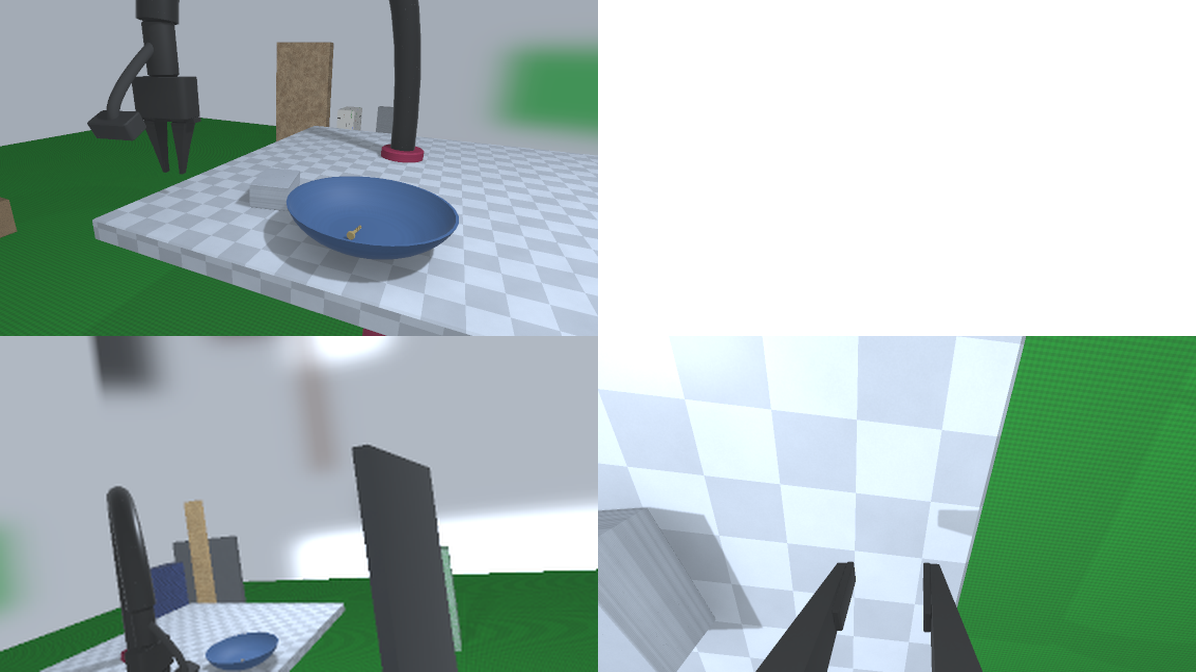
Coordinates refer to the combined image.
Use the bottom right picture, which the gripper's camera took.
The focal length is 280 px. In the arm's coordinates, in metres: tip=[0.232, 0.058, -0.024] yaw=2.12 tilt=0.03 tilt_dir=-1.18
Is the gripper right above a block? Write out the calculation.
Block: at (634, 601)
Where the gripper would land: (899, 510)
Error right in the image ≈ -0.117 m
Error up in the image ≈ -0.035 m
Image right, in the arm's axes = (cos(yaw), sin(yaw)) = (cos(2.12), sin(2.12)) = (-0.522, 0.853)
Image up, in the arm's axes = (-sin(yaw), cos(yaw)) = (-0.853, -0.522)
Move = error right · image right + error up · image up = -0.117 · (-0.522, 0.853) + (-0.035) · (-0.853, -0.522) = (0.091, -0.082) m
Target = tip + move = (0.232, 0.058) + (0.091, -0.082) = (0.323, -0.024) m
Length of the move = √(0.091² + (-0.082)²) = 0.122 m
Lined up (within 0.02 m)? 0.122 ≥ 0.02, so no
